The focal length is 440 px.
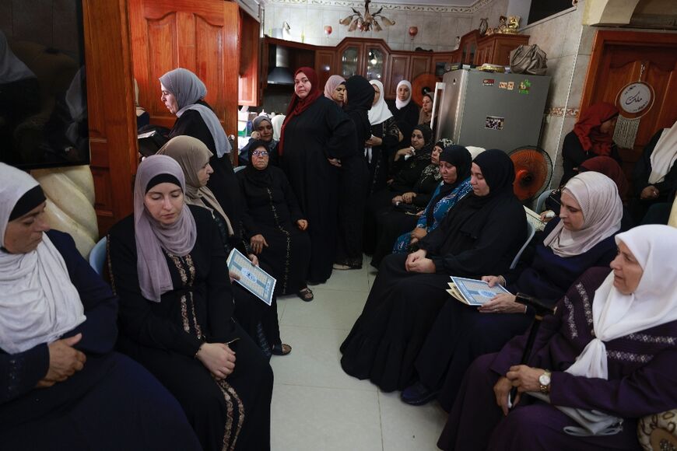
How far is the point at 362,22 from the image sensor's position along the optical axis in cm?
654

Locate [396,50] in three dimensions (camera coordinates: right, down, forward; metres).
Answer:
(0.94, -2.84, 7.11)

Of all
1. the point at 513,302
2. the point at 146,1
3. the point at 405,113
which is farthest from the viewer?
the point at 405,113

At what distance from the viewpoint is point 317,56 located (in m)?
7.25

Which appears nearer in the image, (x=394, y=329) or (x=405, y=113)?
(x=394, y=329)

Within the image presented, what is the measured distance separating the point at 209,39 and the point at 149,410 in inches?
128

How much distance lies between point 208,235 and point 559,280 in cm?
150

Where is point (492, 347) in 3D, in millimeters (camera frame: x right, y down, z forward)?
(664, 526, 1887)

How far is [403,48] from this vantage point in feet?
24.7

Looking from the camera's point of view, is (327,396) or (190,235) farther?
(327,396)

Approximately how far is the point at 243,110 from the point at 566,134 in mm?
4215

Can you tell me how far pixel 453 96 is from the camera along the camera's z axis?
13.8 feet

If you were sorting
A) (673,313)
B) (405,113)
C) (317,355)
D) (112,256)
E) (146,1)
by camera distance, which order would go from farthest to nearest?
(405,113) > (146,1) > (317,355) > (112,256) > (673,313)

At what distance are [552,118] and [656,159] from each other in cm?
102

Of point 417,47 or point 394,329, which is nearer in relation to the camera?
point 394,329

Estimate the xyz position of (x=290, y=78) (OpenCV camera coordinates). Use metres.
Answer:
(-0.75, -2.32, 6.88)

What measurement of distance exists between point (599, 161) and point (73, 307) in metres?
2.75

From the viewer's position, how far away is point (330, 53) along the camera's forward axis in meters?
7.20

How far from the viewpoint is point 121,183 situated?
6.66 ft

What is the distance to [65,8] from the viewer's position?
5.24ft

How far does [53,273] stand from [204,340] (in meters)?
0.58

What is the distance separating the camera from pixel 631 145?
12.9 feet

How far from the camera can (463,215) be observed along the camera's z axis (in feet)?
7.96
